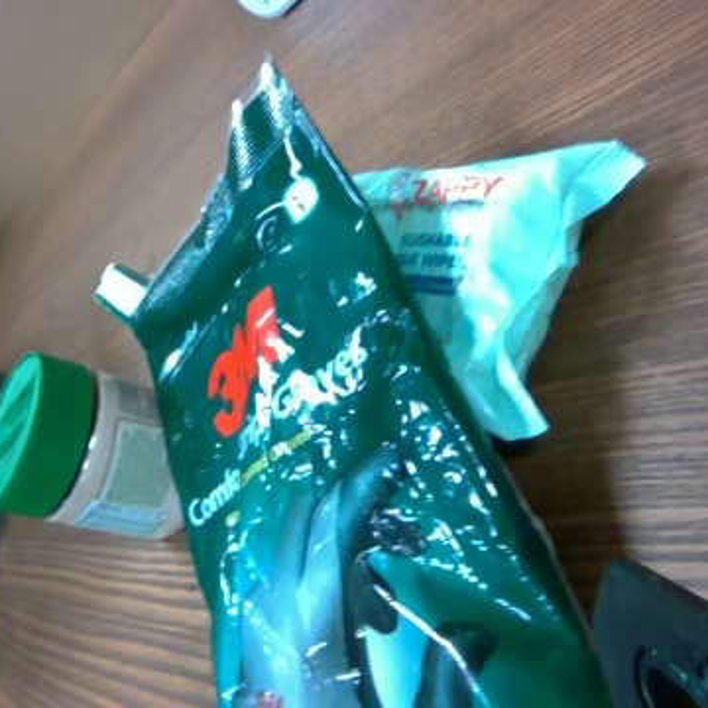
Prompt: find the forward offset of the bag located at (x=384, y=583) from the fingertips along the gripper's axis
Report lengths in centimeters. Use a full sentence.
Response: Along where the gripper points, the separation between its tips and the bag located at (x=384, y=583) is 4.9cm.

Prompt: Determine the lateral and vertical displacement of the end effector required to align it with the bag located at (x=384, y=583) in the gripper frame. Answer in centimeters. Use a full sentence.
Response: To line the gripper up with the bag located at (x=384, y=583) in its own frame, it should move 2.4cm to the right and 4.7cm down.

